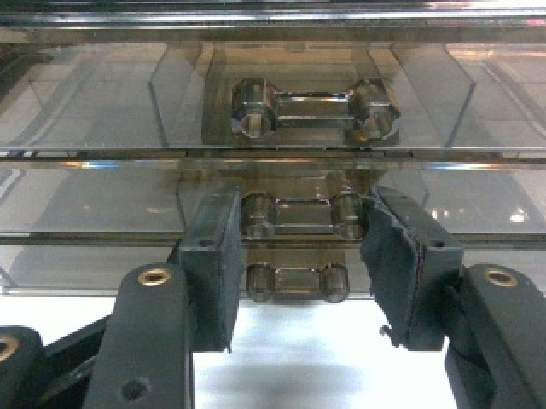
Query: Who is nearer to the camera, the point at <292, 287> or the point at <463, 183>? Tell me briefly.
Result: The nearer one is the point at <463, 183>.
Query: Who is nearer to the camera, the point at <128, 46> or the point at <464, 159>? Tell me briefly.
Result: The nearer one is the point at <128, 46>.
Query: What is the depth value of the point at <432, 23>? No need to be exact. Tell me briefly.
Result: 0.07 m or so.
Query: What's the straight distance from the point at <98, 82> over to the point at <432, 23>? No need to be exact. Tell me briefly.
Result: About 0.07 m apart.
Query: Less than 0.04 m between the lens and the point at <98, 82>?
Result: Nope
Query: Report the depth value at the point at <369, 178>. No need to be exact. Tell me briefly.
Result: I'd say 0.09 m.
